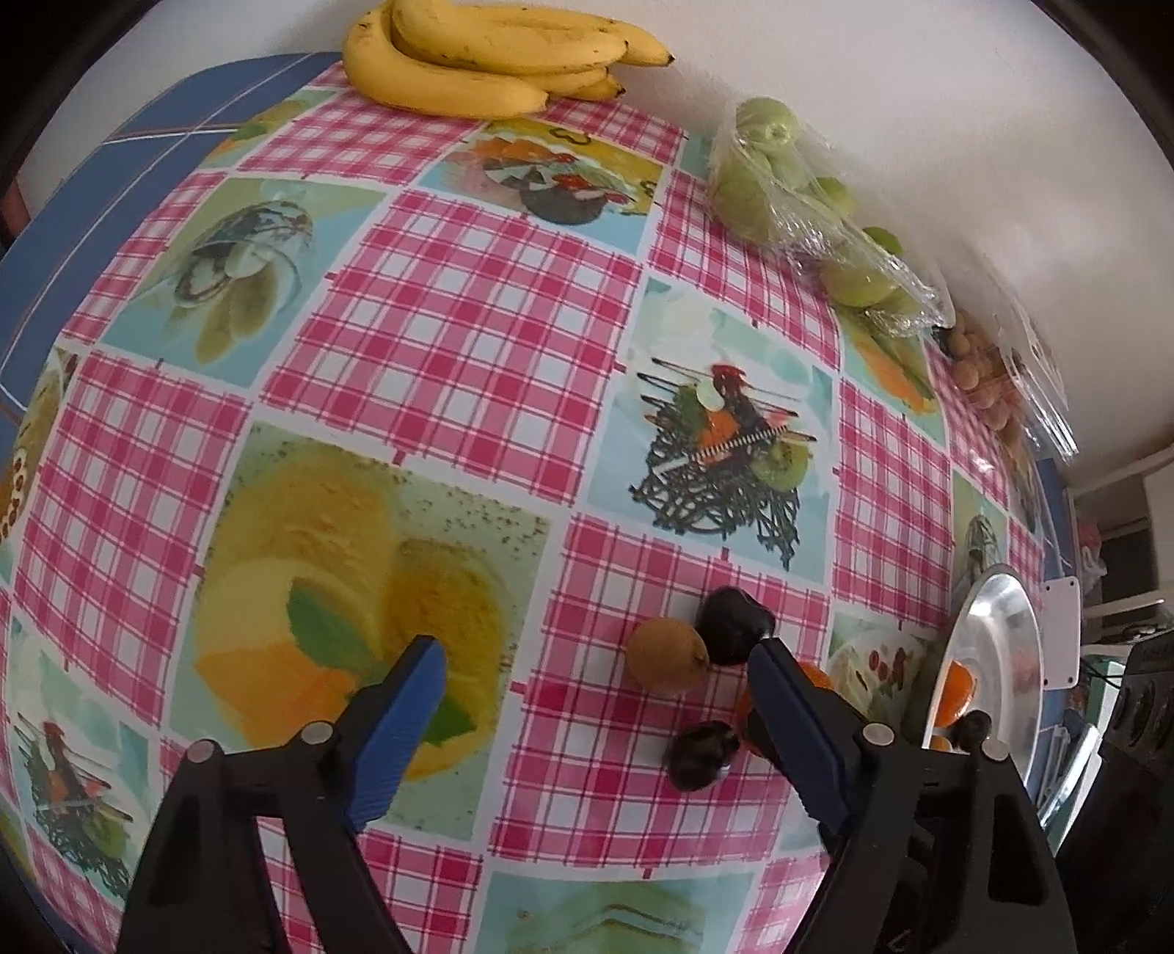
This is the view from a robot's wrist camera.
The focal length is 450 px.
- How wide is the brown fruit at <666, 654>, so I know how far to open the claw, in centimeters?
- 2.6 cm.
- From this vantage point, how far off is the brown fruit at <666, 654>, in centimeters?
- 13.1 cm.
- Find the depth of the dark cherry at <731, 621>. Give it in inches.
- 5.6 in.
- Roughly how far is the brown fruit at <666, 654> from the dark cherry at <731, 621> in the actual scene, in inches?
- 1.1 in.
